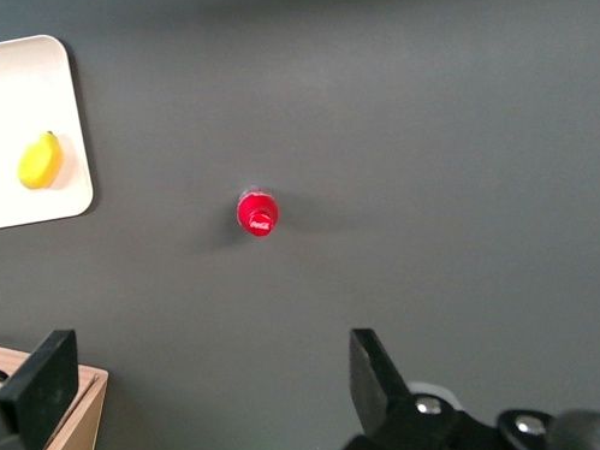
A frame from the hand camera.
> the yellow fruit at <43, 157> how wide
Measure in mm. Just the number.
53
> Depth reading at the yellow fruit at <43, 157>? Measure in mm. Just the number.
656
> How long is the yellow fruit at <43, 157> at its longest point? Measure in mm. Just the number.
84
